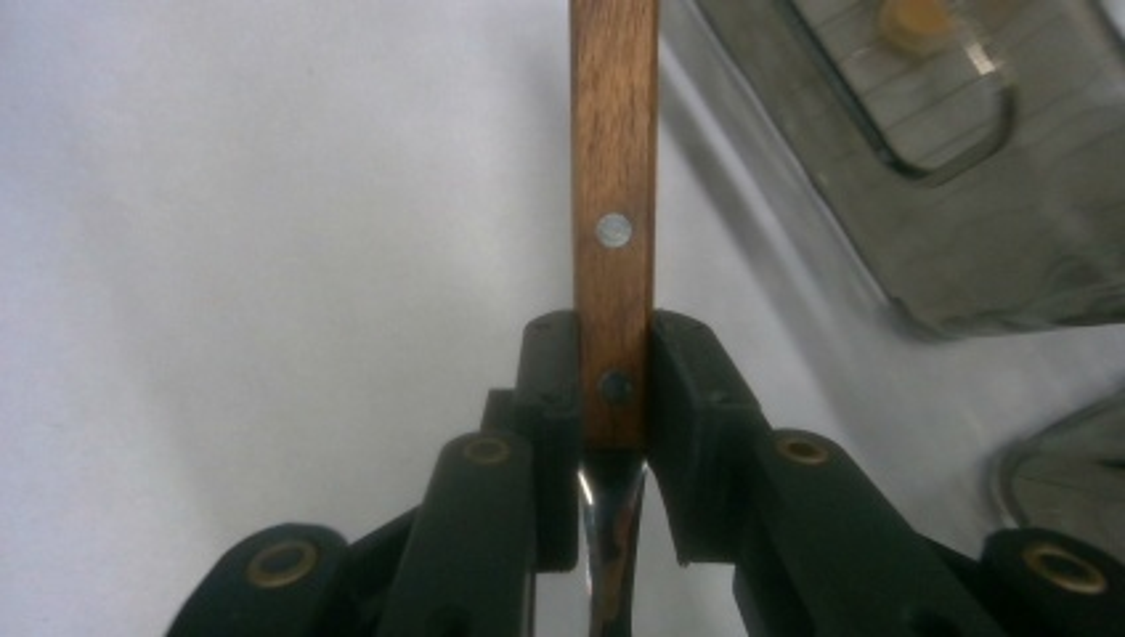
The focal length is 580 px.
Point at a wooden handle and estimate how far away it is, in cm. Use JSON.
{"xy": [606, 152], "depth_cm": 8.1}
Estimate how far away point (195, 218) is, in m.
0.15
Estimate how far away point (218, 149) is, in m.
0.15
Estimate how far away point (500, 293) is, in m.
0.14
